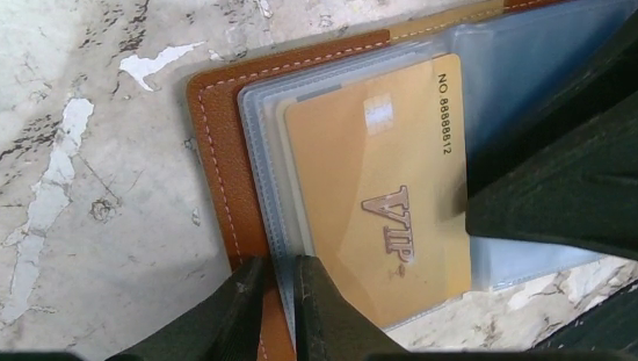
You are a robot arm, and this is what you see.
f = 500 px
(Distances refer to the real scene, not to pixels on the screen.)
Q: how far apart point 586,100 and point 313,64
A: 8 cm
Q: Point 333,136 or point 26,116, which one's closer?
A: That's point 26,116.
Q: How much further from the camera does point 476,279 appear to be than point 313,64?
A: 4 cm farther.
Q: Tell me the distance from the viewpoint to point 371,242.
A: The depth is 16 cm.
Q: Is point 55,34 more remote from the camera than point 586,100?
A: Nope.
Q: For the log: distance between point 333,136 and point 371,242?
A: Best guess: 4 cm.
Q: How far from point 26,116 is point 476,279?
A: Roughly 15 cm in a straight line.
